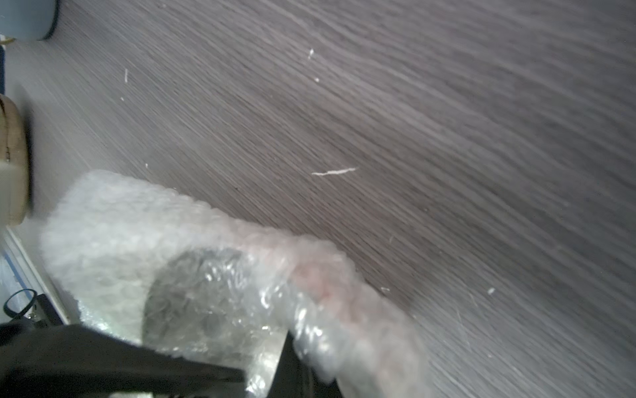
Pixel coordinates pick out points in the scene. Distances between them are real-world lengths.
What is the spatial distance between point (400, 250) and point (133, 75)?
0.705 ft

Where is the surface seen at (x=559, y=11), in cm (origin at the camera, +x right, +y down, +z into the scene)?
(8.0, -5.8, 7.7)

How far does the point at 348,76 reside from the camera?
10.4 cm

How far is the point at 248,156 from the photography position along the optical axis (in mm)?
132

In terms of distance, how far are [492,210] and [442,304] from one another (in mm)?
44

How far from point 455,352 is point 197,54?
20.4cm

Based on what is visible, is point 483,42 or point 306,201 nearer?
point 483,42

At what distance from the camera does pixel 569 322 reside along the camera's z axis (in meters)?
0.087

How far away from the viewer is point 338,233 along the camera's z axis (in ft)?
0.389

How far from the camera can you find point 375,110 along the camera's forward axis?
4.03 inches

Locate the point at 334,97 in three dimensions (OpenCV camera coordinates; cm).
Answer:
(0.8, -4.5, 10.8)

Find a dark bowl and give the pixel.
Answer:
(192, 303)

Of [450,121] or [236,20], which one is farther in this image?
[236,20]

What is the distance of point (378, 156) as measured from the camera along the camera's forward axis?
0.345ft

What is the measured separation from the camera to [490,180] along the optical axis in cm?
9.1

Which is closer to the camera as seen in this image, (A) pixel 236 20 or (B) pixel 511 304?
(B) pixel 511 304

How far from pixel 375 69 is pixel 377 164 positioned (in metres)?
0.039

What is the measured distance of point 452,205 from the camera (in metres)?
0.097
